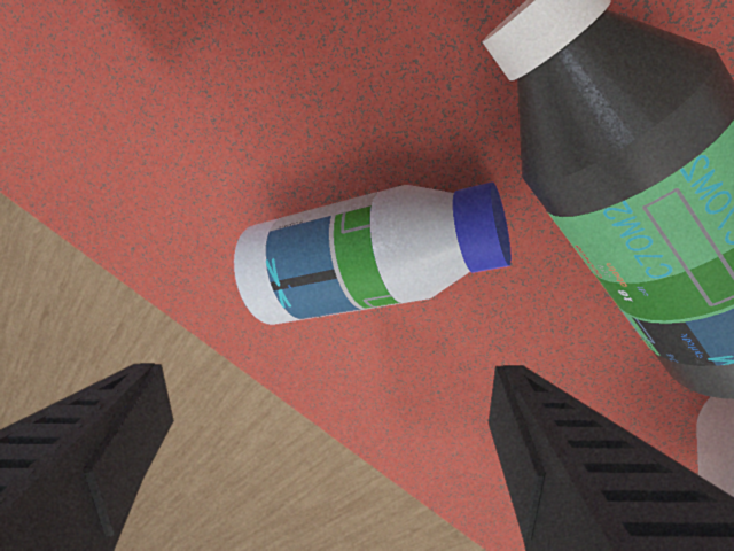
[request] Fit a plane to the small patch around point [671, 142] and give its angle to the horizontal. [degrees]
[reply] 20
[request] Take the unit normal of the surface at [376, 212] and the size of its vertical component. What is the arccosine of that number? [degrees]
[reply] 61
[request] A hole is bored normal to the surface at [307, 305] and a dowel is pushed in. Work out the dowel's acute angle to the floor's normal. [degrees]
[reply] 21
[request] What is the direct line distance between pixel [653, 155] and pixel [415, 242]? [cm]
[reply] 7.3
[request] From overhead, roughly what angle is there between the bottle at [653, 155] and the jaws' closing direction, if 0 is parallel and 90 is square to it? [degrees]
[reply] 48
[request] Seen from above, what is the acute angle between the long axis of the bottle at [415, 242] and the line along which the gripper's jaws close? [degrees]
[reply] 21
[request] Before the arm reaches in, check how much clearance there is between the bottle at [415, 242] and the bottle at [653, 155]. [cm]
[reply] 1.1
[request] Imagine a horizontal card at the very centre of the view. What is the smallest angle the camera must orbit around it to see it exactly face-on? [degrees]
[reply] 35
